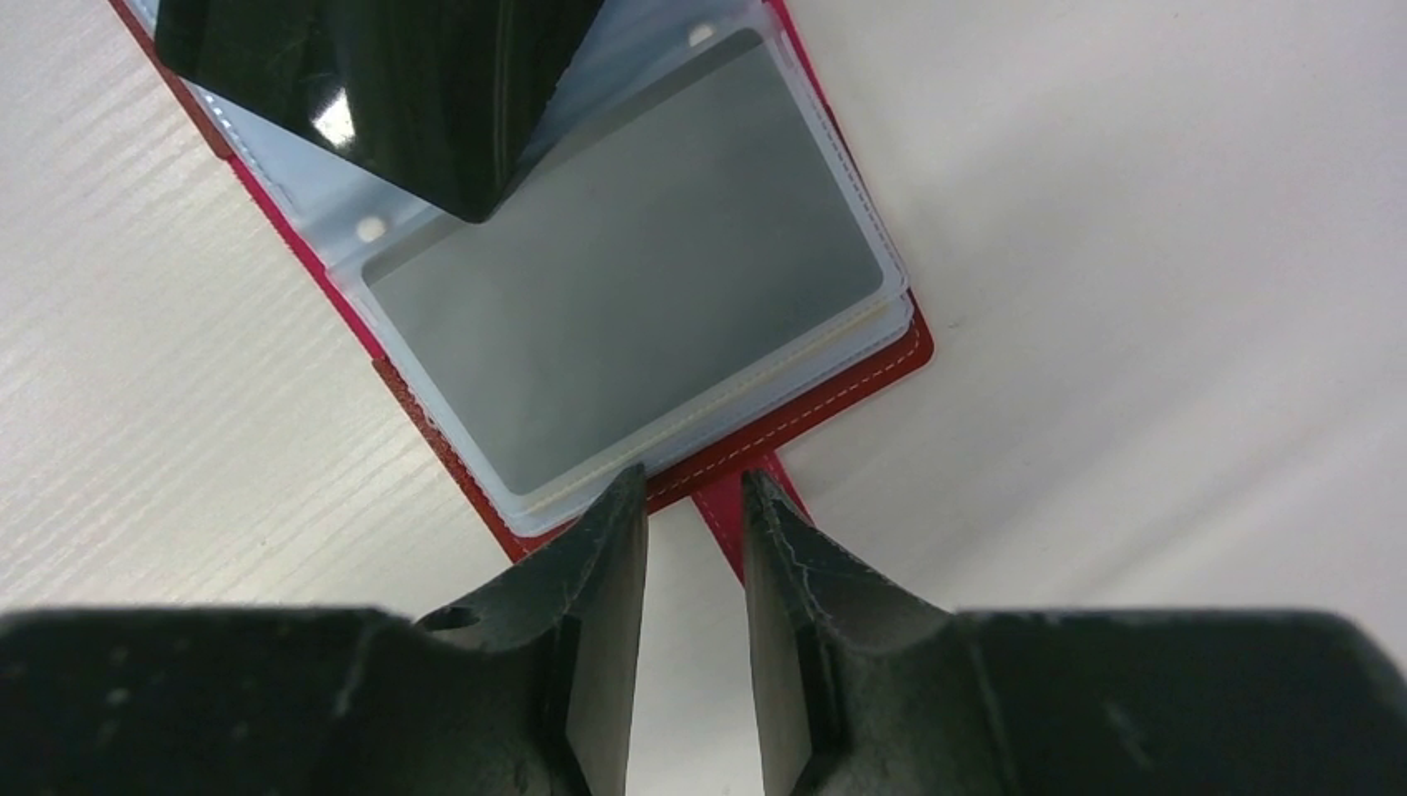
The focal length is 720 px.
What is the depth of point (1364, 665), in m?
0.032
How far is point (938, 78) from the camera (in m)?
0.141
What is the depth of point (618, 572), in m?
0.096
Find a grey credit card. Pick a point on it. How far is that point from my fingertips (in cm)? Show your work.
Where the fingertips would meet: pixel (692, 481), depth ≈ 15.0 cm
Grey credit card: pixel (671, 249), depth ≈ 13.4 cm
Ahead = object depth - fingertip depth = 13.4 - 15.0 = -1.6 cm
Right of the fingertips ≈ -0.4 cm
Down from the fingertips ≈ -4.5 cm
Straight-line distance = sqrt(ahead^2 + right^2 + down^2) = sqrt((-1.6)^2 + (-0.4)^2 + (-4.5)^2) = 4.8 cm
